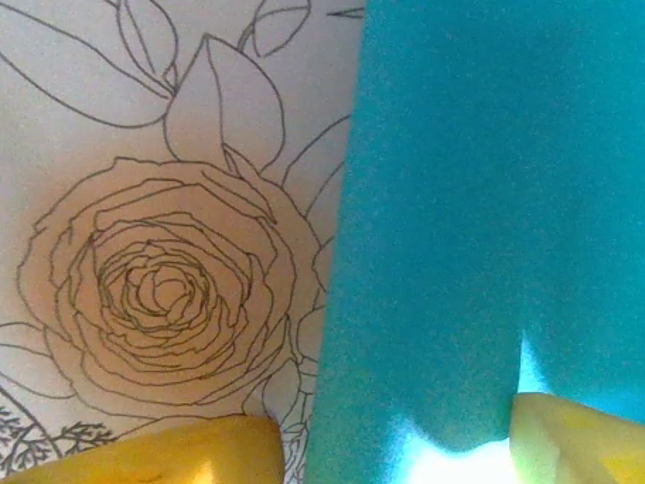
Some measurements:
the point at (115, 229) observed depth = 8cm
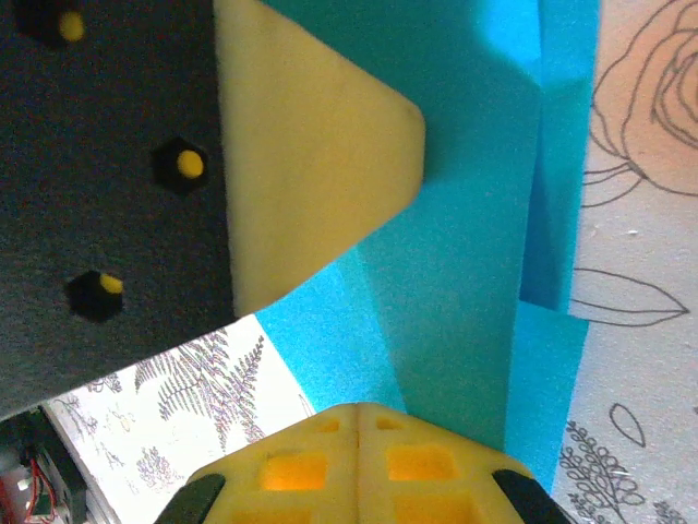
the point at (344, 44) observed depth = 8cm
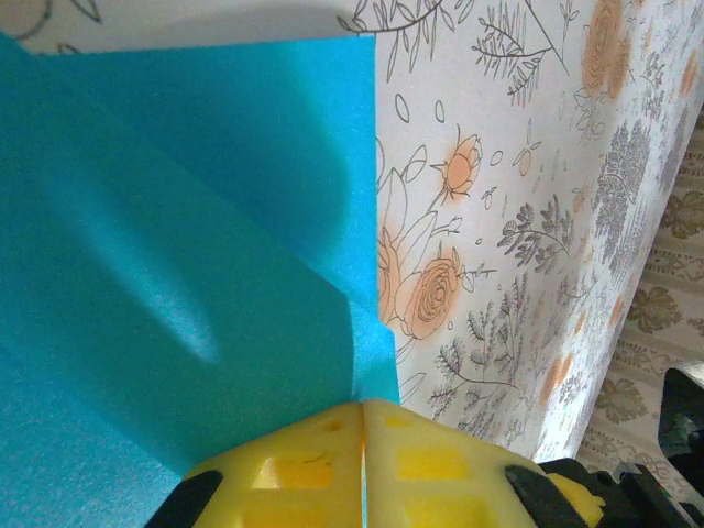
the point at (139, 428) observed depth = 6cm
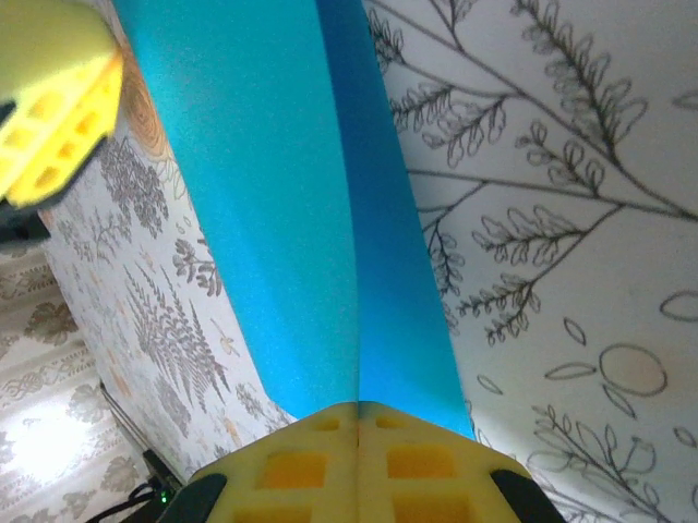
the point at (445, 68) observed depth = 7cm
